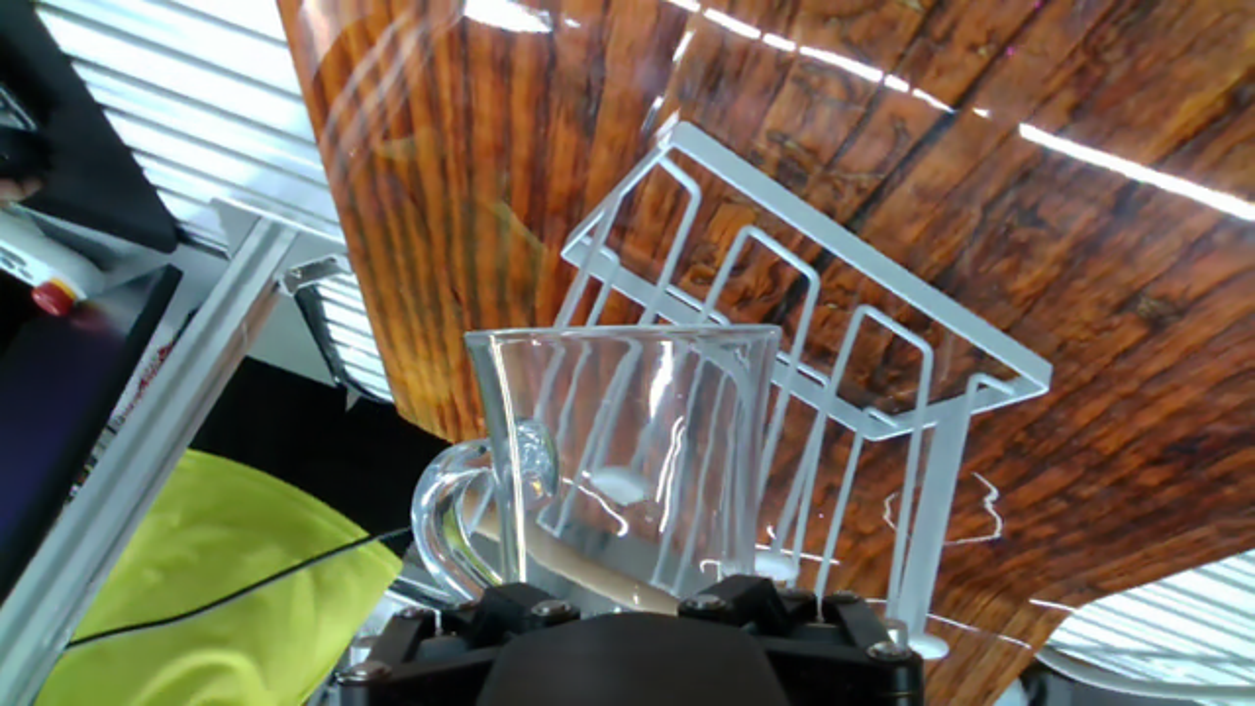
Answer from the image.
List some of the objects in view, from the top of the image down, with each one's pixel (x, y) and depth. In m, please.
- black monitor: [61, 379]; 0.648 m
- white metal rack: [936, 434]; 0.511 m

